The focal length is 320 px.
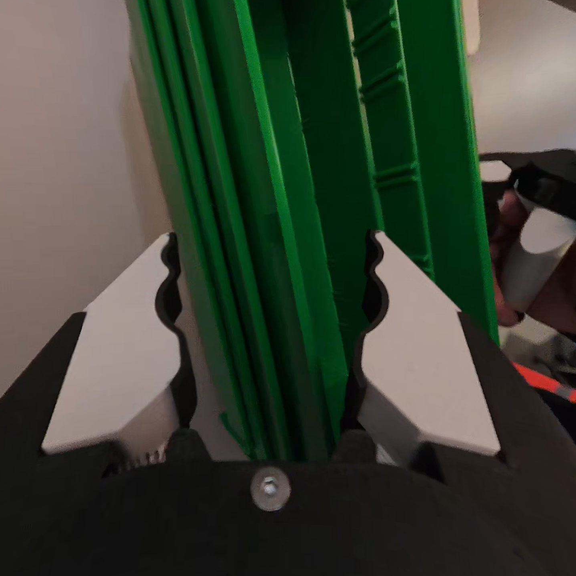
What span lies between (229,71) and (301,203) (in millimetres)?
115

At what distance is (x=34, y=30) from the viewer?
191mm

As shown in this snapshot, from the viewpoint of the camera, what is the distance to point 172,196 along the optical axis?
194mm

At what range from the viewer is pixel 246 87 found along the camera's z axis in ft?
0.32

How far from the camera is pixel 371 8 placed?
0.15 metres

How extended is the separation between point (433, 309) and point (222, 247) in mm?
91

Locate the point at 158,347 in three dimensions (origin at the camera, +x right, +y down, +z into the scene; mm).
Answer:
(-32, 14, 77)

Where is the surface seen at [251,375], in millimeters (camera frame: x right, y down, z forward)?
(-19, 42, 162)

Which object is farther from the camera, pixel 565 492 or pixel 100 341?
pixel 100 341

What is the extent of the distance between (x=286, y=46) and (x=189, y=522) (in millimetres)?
240

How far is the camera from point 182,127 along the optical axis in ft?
0.43

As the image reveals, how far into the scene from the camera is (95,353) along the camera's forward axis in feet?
0.25

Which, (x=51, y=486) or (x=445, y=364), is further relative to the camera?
(x=445, y=364)

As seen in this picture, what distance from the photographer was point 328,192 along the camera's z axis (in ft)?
0.68

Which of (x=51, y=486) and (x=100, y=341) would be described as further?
(x=100, y=341)

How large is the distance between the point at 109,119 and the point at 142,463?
24.1cm

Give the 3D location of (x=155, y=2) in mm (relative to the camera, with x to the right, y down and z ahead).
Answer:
(-53, -114, 117)

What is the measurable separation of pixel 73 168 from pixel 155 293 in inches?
7.25

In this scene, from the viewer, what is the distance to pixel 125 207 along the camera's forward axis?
0.23m

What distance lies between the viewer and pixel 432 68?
0.468 ft

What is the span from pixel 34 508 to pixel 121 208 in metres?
0.22
